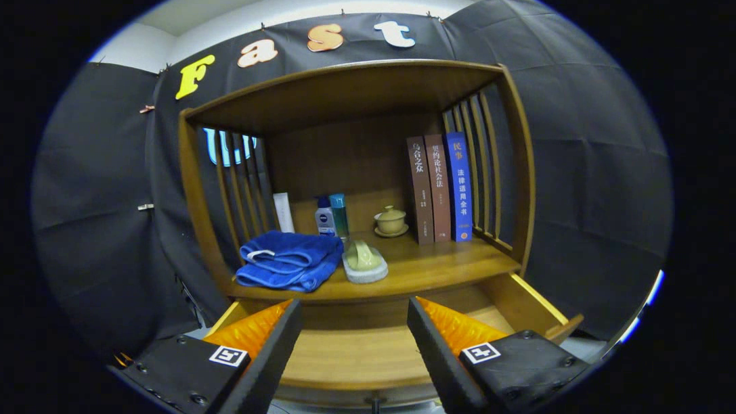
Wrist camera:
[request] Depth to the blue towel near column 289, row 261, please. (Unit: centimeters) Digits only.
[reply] 36.2
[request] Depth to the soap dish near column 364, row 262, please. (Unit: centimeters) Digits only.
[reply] 35.9
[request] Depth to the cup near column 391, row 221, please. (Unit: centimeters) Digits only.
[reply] 53.9
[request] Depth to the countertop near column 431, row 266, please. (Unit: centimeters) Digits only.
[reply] 37.6
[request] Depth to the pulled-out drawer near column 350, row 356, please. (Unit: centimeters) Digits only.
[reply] 27.2
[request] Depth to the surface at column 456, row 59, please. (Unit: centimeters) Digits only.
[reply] 88.6
